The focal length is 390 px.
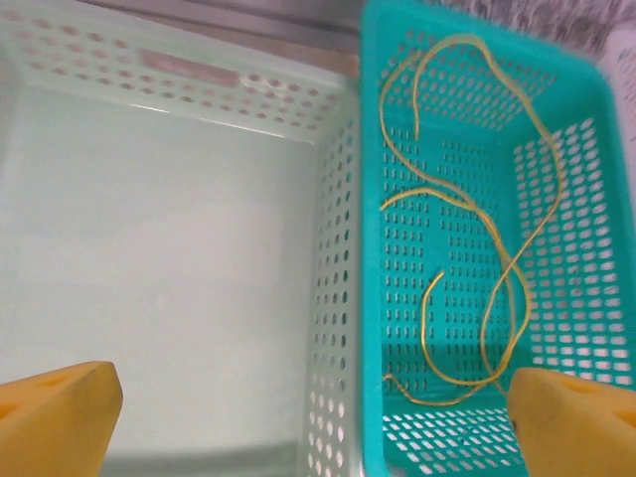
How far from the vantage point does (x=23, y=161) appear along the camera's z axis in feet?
0.909

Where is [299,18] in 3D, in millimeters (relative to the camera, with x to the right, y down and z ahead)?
(-12, -230, 399)

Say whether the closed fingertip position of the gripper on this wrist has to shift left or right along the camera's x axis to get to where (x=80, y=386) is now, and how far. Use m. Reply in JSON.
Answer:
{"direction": "left", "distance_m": 0.049}

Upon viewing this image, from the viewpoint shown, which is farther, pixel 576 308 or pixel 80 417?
pixel 576 308

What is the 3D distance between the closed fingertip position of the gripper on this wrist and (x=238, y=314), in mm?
222

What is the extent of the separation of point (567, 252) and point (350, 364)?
26.0cm

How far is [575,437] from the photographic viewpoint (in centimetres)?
7.2

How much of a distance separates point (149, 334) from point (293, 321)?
4.35 inches

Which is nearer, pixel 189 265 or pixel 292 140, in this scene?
pixel 189 265

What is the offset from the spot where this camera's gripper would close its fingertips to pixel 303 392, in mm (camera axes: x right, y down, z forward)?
(-7, 87, 221)

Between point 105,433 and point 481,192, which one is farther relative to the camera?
point 481,192

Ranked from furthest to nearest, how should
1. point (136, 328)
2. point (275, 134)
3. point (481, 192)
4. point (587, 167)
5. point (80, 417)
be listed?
point (481, 192)
point (587, 167)
point (275, 134)
point (136, 328)
point (80, 417)

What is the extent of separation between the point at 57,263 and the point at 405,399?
29.7 centimetres

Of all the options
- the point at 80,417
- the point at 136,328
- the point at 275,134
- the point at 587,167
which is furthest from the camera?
the point at 587,167

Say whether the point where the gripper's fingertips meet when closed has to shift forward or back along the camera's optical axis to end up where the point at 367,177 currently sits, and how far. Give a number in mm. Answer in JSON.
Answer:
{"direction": "forward", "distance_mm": 157}

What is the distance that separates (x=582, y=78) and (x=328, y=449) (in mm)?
393

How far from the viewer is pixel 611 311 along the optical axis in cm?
33.1

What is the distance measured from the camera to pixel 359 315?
0.792 feet

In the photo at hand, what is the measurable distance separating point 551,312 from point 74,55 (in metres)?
0.462

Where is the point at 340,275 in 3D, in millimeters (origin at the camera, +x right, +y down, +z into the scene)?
(20, 24, 276)

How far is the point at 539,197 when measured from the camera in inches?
15.68

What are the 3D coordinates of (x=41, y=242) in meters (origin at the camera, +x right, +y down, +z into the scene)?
(-0.189, 0.001, 0.271)

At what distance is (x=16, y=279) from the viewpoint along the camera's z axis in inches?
10.32

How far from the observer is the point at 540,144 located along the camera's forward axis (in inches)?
15.93

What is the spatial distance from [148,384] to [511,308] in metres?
0.339

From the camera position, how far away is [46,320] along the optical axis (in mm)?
264

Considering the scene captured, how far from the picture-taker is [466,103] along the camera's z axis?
391 millimetres
